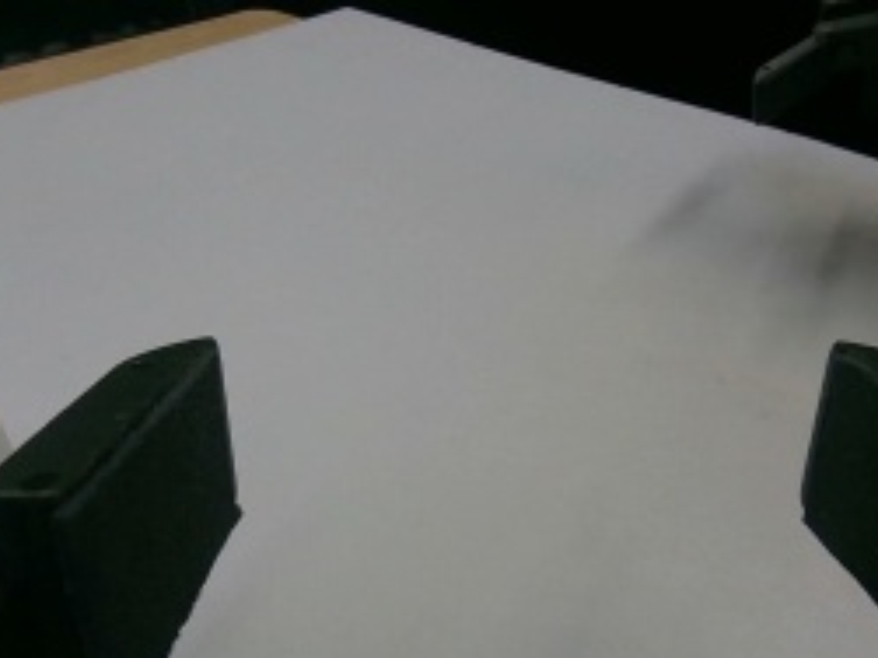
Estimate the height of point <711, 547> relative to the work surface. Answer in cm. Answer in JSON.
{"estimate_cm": 0.0}
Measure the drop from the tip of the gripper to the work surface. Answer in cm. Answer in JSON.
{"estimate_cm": 11.2}
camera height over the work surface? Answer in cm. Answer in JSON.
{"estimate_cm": 17.9}
